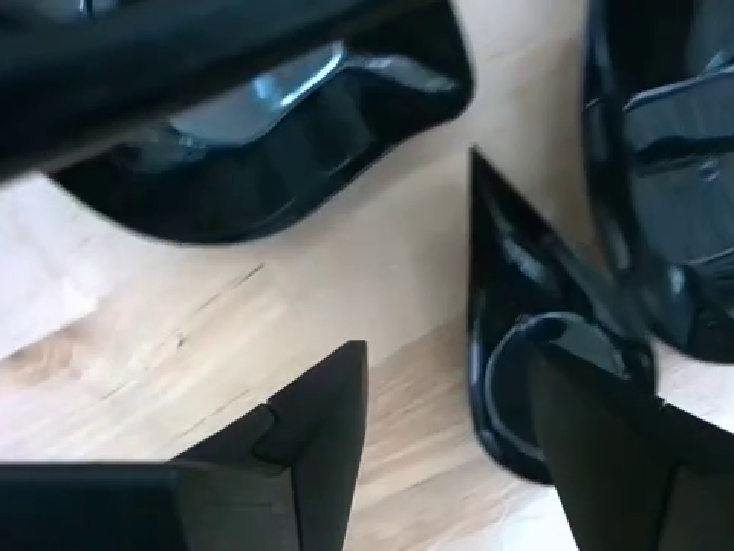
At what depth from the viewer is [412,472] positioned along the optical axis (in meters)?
0.138

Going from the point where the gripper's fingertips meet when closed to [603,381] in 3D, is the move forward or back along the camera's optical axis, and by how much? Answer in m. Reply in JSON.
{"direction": "back", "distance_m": 0.029}

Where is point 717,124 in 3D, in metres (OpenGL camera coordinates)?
(0.078, 0.033, -0.103)

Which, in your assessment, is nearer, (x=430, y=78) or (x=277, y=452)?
(x=277, y=452)

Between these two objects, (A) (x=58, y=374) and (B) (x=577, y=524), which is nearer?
(B) (x=577, y=524)

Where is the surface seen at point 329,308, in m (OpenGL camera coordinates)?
(-0.009, -0.008, -0.128)

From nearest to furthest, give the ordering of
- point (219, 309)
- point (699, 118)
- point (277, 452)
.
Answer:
point (277, 452) < point (699, 118) < point (219, 309)

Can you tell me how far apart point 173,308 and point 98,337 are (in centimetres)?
2.0

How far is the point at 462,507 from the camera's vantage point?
0.460 ft

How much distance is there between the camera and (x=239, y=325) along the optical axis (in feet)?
0.421

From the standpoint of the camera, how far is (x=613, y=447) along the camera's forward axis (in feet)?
0.223

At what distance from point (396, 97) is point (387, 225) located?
0.031 m

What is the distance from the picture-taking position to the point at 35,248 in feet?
0.406

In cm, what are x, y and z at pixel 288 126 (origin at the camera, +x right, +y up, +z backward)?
(-1.6, 3.0, -10.3)

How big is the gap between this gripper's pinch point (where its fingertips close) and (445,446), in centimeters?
3.9

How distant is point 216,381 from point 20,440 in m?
0.053

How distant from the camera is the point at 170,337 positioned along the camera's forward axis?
0.422 feet

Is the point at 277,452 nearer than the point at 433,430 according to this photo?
Yes

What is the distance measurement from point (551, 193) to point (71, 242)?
0.385ft

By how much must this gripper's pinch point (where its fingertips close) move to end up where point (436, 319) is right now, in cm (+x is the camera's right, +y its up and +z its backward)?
(0.0, 0.9, -2.0)

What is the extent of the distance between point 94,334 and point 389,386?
0.248 feet

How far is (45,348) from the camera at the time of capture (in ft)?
0.423

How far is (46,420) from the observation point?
0.437ft

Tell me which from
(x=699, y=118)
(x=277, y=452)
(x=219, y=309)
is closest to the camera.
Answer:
(x=277, y=452)

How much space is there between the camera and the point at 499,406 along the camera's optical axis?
123mm

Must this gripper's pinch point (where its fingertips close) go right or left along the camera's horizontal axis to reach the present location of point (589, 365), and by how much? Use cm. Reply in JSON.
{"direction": "right", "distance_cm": 2.2}

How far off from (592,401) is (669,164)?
65 millimetres
